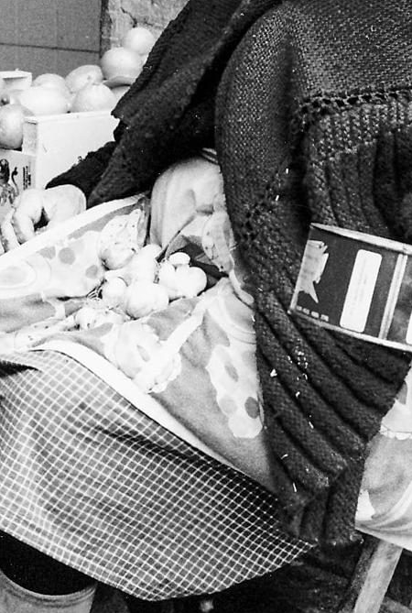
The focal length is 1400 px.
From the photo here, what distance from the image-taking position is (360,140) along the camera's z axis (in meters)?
2.31

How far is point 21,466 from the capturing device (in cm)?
234

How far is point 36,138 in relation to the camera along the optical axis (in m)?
3.49

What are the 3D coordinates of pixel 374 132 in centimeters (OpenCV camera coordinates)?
(27, -28, 230)

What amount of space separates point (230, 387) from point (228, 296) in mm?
176

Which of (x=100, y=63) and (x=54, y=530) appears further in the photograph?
(x=100, y=63)

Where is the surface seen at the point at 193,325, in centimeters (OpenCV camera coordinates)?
(-2, 3, 242)

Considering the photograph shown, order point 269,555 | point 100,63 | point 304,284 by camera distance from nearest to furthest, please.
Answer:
1. point 304,284
2. point 269,555
3. point 100,63

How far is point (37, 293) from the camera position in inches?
108

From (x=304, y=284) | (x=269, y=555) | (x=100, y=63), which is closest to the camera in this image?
(x=304, y=284)

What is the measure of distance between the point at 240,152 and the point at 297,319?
1.07 ft

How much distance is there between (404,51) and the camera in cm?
232

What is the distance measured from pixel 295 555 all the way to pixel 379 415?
1.24 ft

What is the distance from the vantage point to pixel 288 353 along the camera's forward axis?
2.30 m

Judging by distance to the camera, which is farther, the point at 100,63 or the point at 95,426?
the point at 100,63

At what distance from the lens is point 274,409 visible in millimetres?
2302

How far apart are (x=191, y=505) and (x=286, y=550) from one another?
0.69ft

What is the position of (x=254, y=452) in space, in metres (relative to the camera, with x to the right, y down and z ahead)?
(0.08, 0.24, 2.35)

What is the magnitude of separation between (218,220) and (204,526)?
1.83 feet

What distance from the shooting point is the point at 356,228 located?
233 cm

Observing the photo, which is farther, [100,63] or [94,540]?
[100,63]

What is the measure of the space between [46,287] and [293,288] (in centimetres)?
60

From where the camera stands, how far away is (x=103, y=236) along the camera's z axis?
2.83 m
